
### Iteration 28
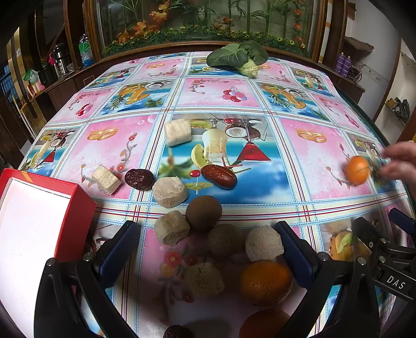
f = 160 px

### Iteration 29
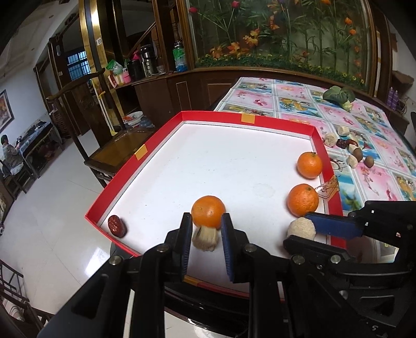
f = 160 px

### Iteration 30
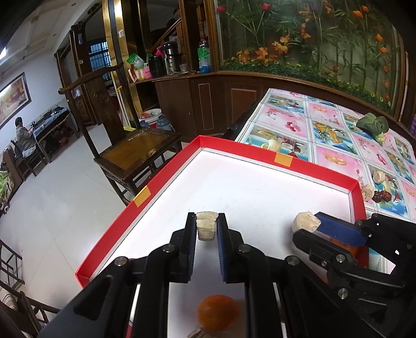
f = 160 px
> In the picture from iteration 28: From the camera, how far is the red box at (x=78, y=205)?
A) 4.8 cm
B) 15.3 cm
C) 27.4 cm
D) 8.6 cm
D)
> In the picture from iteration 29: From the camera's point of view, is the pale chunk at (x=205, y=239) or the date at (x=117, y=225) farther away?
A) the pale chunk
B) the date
B)
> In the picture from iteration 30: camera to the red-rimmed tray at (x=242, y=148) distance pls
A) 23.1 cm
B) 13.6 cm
A)
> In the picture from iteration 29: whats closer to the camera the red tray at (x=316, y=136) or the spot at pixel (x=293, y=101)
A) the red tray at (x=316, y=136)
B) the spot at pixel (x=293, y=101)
A)
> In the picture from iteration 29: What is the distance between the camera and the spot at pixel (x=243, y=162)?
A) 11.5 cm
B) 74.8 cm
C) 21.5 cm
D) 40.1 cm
C)
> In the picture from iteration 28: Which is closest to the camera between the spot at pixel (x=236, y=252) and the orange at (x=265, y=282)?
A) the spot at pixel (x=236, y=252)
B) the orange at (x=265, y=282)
B)
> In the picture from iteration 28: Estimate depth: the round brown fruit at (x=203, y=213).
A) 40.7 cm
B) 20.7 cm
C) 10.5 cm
C)
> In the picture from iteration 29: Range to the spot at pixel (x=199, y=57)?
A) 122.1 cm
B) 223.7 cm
A)
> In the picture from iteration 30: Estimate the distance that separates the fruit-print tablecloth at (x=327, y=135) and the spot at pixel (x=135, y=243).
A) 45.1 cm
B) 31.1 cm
A)
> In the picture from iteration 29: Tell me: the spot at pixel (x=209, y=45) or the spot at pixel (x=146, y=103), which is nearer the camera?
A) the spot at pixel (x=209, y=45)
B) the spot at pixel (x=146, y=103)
A)
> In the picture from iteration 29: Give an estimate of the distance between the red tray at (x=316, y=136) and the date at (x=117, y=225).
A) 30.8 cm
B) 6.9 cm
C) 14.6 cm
A)
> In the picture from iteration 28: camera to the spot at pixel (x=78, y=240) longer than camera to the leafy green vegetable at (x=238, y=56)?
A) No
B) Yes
A)
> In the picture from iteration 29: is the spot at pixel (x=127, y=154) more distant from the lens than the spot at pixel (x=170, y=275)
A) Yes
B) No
A)
